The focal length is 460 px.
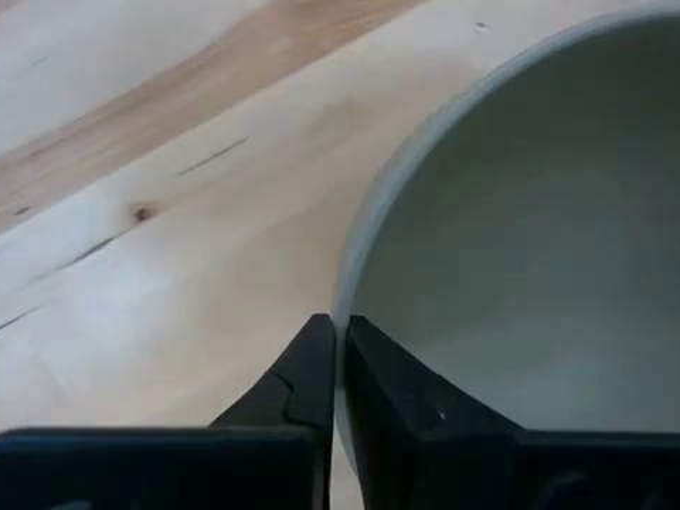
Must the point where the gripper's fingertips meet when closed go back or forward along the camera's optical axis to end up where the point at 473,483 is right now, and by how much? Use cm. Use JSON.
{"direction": "back", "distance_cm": 6.4}

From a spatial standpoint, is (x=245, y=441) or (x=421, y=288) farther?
(x=421, y=288)

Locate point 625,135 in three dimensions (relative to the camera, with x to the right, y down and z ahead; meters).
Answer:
(0.086, -0.036, 0.146)

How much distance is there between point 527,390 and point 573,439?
0.474 feet

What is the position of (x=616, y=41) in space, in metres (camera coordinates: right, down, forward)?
(0.066, -0.051, 0.115)

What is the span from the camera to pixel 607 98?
13.5 cm

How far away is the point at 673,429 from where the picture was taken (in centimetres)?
15.6

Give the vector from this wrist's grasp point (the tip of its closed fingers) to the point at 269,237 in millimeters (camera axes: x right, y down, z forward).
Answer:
(-28, -27, 62)

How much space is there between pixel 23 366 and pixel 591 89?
0.701 feet

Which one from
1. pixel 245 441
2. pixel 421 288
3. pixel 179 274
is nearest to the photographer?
pixel 245 441

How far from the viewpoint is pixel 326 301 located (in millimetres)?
183

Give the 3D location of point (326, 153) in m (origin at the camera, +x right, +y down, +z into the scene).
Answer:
(-0.005, -0.037, 0.167)

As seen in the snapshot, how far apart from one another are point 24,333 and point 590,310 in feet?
0.692

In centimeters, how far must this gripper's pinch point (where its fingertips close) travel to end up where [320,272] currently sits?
7.1

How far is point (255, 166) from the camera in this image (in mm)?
164

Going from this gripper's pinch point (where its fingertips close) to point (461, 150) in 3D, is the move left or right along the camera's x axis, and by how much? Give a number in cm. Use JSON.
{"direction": "right", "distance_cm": 3.3}

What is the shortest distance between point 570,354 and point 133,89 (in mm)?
181

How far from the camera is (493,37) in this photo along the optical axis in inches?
6.63

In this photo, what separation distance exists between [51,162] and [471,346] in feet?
0.522

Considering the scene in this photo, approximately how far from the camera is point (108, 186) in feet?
0.510

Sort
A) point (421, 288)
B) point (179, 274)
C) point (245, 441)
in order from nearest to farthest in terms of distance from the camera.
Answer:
point (245, 441) → point (421, 288) → point (179, 274)

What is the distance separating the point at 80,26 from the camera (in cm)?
14.1

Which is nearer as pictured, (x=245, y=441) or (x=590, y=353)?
(x=245, y=441)

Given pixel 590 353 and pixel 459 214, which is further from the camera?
pixel 590 353

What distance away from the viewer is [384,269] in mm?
131

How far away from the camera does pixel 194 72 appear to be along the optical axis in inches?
5.97

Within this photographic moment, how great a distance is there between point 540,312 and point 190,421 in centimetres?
14.4
